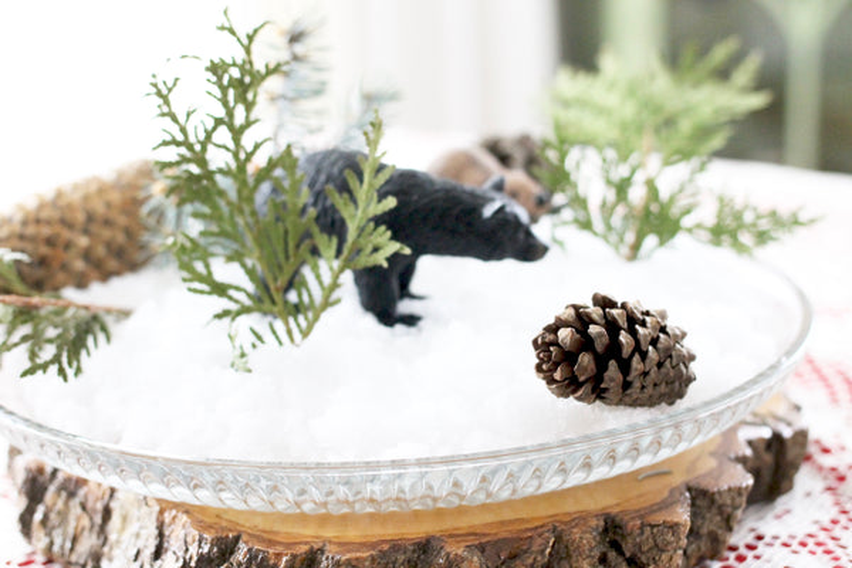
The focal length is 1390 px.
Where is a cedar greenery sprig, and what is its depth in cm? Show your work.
Location: (267, 235)
Endpoints: (205, 67), (318, 320)
Size in the image = sqrt((318 - 205)**2 + (320 - 67)**2) = 277 px
Actual size ~ 10.0 cm
Distance = focal length * actual size / size in the image = 1390 * 10.0 / 277 = 50.2 cm
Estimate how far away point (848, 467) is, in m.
0.56
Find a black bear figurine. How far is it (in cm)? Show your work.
Location: (419, 226)
Endpoints: (257, 198), (544, 246)
Size in the image = sqrt((544 - 257)**2 + (246 - 198)**2) = 291 px
Actual size ~ 11.2 cm
Distance = focal length * actual size / size in the image = 1390 * 11.2 / 291 = 53.5 cm
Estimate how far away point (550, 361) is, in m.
0.47
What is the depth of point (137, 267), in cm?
71.0
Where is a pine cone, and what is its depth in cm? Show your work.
Location: (614, 355)
Endpoints: (533, 344), (689, 365)
Size in the image = sqrt((689 - 533)**2 + (365 - 344)**2) = 157 px
Actual size ~ 5.4 cm
Distance = focal length * actual size / size in the image = 1390 * 5.4 / 157 = 47.8 cm
